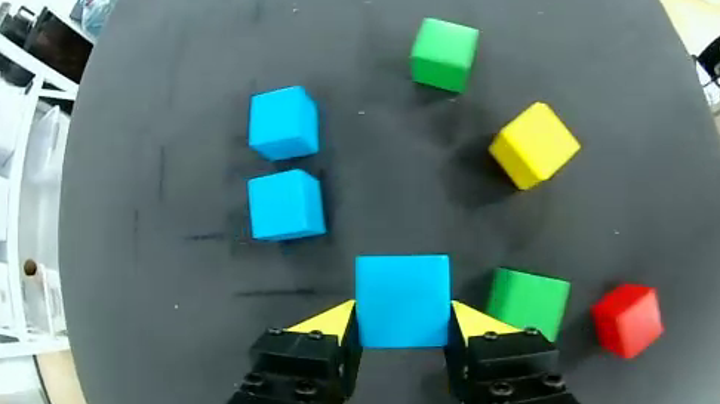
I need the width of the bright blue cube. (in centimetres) 3.2
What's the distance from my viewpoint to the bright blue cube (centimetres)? 9.9
